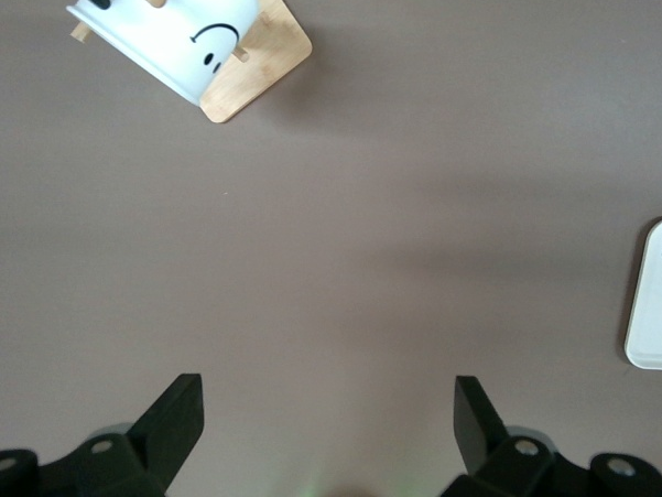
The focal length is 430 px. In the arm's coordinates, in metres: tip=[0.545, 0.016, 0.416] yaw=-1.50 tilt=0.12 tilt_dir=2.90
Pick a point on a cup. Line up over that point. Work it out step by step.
Cup: pixel (177, 20)
Spot straight below the gripper: (359, 220)
Gap right in the image ≈ -0.099 m
Gap up in the image ≈ 0.174 m
Image right, in the arm's axes = (cos(yaw), sin(yaw)) = (cos(-1.50), sin(-1.50)) = (0.071, -0.997)
Image up, in the arm's axes = (-sin(yaw), cos(yaw)) = (0.997, 0.071)
Move = gap right · image right + gap up · image up = -0.099 · (0.071, -0.997) + 0.174 · (0.997, 0.071) = (0.166, 0.111) m
Target = tip + move = (0.545, 0.016) + (0.166, 0.111) = (0.711, 0.127) m
Length of the move = √(0.166² + 0.111²) = 0.200 m
Lined up to begin with (within 0.02 m)? 0.200 ≥ 0.02, so no
